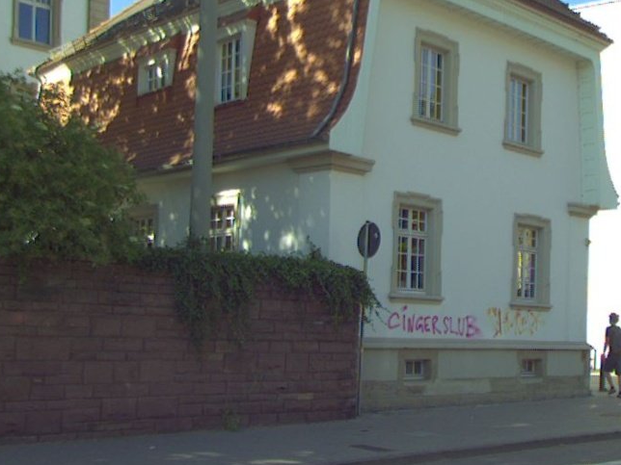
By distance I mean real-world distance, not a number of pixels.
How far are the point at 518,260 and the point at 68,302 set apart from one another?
11.3m

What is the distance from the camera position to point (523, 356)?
20324 millimetres

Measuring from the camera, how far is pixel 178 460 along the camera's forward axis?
1047cm

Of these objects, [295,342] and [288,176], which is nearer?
[295,342]

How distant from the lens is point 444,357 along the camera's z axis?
18.5 meters

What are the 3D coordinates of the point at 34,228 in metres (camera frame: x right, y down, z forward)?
(-3.23, -0.03, 11.15)

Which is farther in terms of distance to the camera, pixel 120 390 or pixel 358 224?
pixel 358 224

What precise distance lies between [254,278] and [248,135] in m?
4.78

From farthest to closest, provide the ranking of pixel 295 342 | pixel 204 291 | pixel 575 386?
1. pixel 575 386
2. pixel 295 342
3. pixel 204 291

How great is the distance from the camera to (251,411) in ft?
46.1

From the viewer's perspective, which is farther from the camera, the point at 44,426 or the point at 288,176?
the point at 288,176

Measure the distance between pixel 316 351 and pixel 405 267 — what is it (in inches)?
150

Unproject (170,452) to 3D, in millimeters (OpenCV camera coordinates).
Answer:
(-1648, 2483, 10967)

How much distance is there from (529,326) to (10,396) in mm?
12569

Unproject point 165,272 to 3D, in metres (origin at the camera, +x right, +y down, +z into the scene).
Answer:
(-2.00, 0.54, 13.10)

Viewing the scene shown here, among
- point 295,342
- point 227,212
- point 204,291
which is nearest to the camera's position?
point 204,291

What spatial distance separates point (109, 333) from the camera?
12429 mm

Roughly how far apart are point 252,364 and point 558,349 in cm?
965

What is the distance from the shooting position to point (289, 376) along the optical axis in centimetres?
1458

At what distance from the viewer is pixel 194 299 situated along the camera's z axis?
13162 millimetres

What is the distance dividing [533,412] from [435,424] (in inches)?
127

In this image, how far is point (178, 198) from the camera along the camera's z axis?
20017mm

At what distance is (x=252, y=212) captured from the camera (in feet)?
59.8
